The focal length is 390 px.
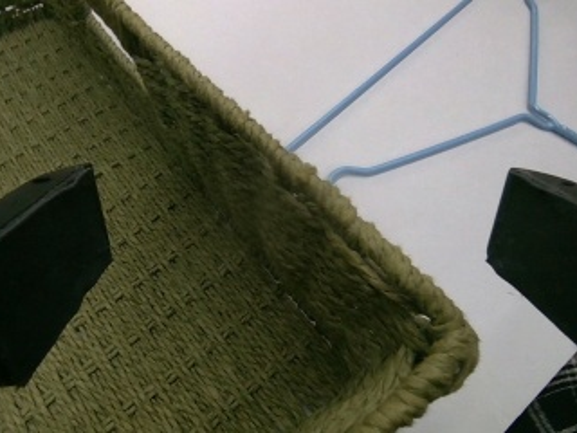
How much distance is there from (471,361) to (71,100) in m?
0.286

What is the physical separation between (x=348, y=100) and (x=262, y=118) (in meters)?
0.065

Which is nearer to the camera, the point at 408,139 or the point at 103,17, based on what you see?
the point at 103,17

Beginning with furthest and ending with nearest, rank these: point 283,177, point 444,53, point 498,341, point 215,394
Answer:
1. point 444,53
2. point 498,341
3. point 215,394
4. point 283,177

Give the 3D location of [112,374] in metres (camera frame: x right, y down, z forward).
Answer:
(-0.083, 0.075, 0.181)

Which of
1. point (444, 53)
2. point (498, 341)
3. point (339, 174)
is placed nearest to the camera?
point (498, 341)

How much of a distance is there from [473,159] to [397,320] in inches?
7.79

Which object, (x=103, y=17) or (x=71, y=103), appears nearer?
(x=103, y=17)

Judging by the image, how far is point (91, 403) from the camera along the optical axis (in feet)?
0.573

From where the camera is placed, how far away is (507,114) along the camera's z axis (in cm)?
28.4

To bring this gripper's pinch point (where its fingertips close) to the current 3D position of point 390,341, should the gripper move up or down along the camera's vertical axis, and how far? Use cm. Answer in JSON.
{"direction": "down", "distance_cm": 4.0}

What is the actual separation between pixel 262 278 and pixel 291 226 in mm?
88

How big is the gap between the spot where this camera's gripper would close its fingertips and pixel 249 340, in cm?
11.0

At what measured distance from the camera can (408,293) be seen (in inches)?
3.43

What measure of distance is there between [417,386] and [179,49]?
29.8 centimetres

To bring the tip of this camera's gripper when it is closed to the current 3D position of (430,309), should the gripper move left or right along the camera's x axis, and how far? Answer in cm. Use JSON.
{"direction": "right", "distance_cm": 2.9}

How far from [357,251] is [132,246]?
15.9 centimetres

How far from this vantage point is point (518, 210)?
0.270 feet

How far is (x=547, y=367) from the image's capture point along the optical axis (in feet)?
0.647

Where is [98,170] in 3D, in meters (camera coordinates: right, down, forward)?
(-0.118, -0.028, 0.237)

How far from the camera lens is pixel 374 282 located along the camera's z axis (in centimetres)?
9.6

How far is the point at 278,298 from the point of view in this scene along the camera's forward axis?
0.669 feet

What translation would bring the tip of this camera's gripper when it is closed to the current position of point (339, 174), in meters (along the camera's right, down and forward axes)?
(0.031, -0.022, 0.142)

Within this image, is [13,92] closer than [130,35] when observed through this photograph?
No

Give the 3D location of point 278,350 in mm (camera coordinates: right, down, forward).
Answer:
(-5, 66, 191)

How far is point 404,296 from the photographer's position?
0.089m

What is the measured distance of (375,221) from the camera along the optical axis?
234mm
